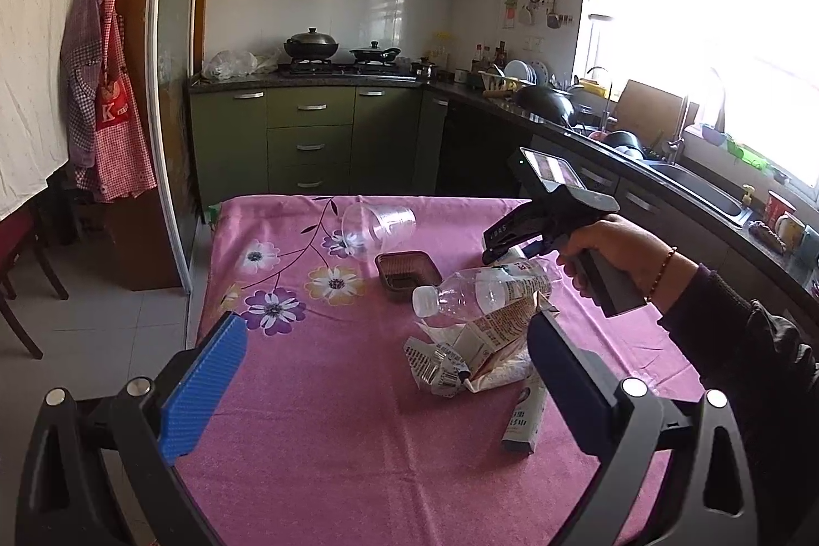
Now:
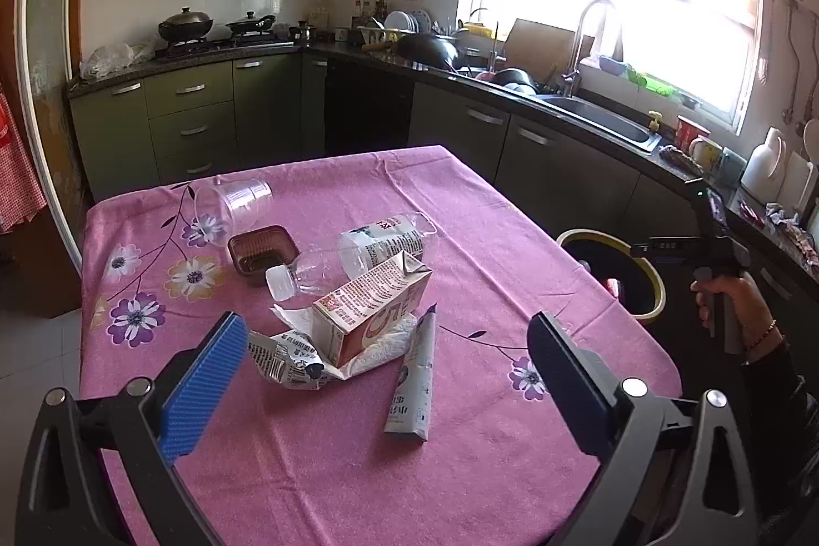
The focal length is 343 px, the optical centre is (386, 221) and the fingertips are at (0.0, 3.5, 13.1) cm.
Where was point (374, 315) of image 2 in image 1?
[513, 341]
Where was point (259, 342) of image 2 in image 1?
[417, 347]
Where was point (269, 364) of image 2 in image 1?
[423, 367]
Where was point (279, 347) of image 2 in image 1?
[436, 353]
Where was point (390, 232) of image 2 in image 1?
[526, 273]
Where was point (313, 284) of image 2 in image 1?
[450, 308]
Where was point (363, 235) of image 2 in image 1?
[503, 272]
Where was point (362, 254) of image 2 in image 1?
[496, 288]
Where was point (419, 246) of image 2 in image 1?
[548, 289]
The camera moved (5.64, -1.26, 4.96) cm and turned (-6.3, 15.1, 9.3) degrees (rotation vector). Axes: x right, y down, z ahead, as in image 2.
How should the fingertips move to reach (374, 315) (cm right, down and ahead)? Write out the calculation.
Match in image 1: (513, 341)
Lens distortion: too large to triangulate
Depth by eye ≈ 25.3 cm
Right of the camera ≈ -0.9 cm
Down from the camera ≈ 7.1 cm
From the fingertips = (right, down, depth) - fingertips = (-0.9, 7.1, 25.3) - (0.0, 3.5, 13.1) = (-0.9, 3.6, 12.2) cm
Would the fingertips close on that exact spot? no
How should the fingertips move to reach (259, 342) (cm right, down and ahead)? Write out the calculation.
Match in image 1: (417, 347)
Lens distortion: too large to triangulate
Depth by eye ≈ 21.4 cm
Right of the camera ≈ -8.7 cm
Down from the camera ≈ 8.4 cm
From the fingertips = (right, down, depth) - fingertips = (-8.7, 8.4, 21.4) - (0.0, 3.5, 13.1) = (-8.7, 4.9, 8.3) cm
Would the fingertips close on that exact spot? no
